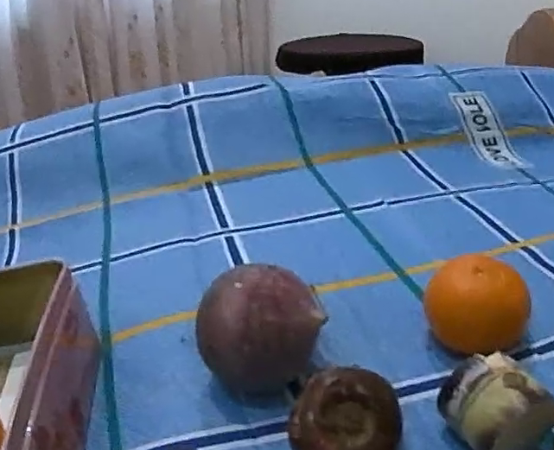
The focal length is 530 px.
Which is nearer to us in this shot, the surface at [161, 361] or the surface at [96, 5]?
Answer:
The surface at [161, 361] is closest.
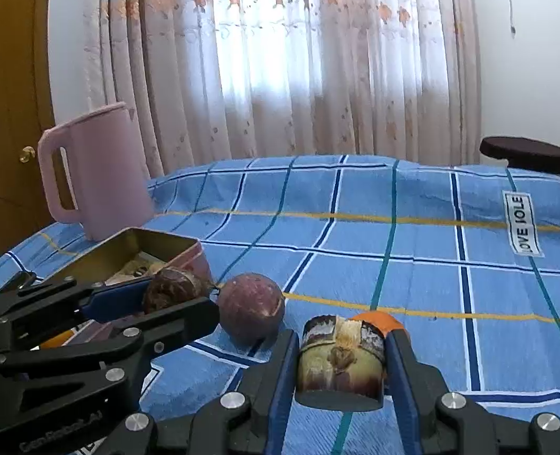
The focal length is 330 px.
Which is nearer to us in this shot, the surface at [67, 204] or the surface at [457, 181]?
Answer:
The surface at [457, 181] is closest.
